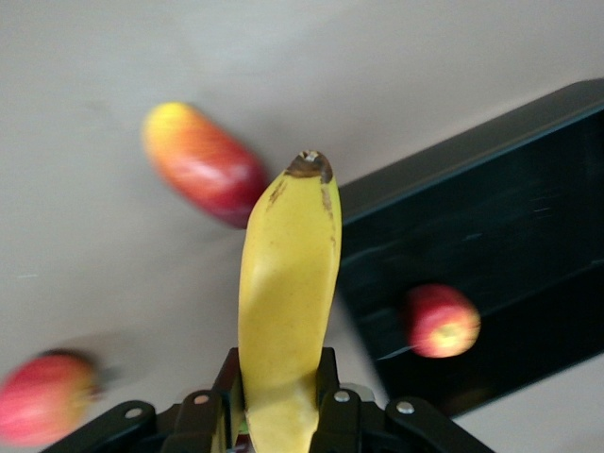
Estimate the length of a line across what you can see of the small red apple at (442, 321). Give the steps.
True size ≈ 7.4 cm
Edges: (442, 284), (442, 358)
Size in the image = 358 - 284 = 74 px
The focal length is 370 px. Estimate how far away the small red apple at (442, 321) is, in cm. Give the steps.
Distance = focal length × true size / size in the image = 370 × 7.4 / 74 = 37.0 cm
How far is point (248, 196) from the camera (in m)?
0.29
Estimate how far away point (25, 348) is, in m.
0.37
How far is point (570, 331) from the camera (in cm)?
38.1
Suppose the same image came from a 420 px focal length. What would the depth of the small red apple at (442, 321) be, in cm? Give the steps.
Distance = focal length × true size / size in the image = 420 × 7.4 / 74 = 42.0 cm
